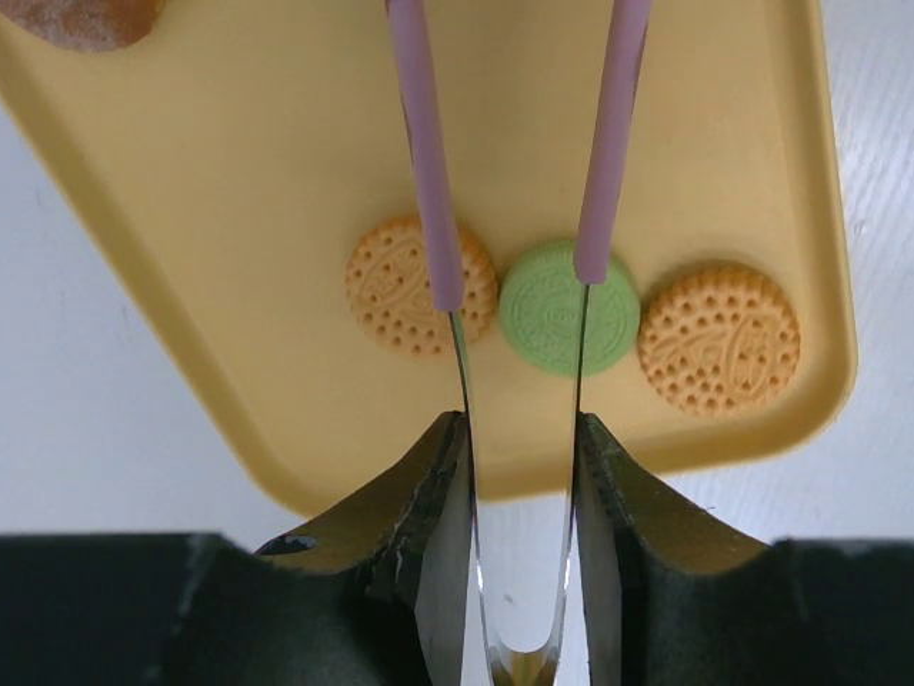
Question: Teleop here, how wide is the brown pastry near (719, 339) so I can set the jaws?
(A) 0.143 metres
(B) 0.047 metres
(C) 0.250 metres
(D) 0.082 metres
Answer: (B) 0.047 metres

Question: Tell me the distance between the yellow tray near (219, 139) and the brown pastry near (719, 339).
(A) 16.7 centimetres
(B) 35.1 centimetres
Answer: (A) 16.7 centimetres

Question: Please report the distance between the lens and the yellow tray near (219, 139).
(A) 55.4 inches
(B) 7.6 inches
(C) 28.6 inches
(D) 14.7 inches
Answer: (B) 7.6 inches

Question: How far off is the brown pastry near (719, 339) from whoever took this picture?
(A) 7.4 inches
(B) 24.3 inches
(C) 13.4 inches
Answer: (A) 7.4 inches

